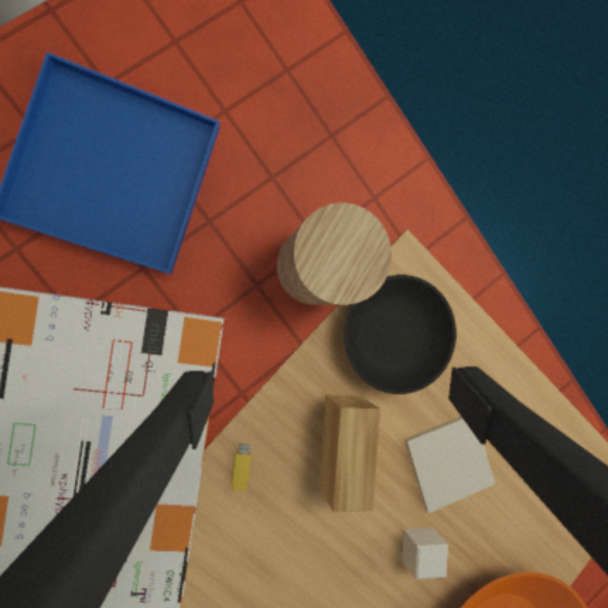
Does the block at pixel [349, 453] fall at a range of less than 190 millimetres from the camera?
no
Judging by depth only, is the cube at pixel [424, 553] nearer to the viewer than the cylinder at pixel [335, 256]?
no
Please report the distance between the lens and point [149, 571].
10.4 inches or so.
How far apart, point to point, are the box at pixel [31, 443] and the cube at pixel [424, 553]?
Estimated: 11.5 inches.
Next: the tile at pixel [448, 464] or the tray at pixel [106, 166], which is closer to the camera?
It looks like the tray is nearer.
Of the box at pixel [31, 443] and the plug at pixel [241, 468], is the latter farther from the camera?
yes
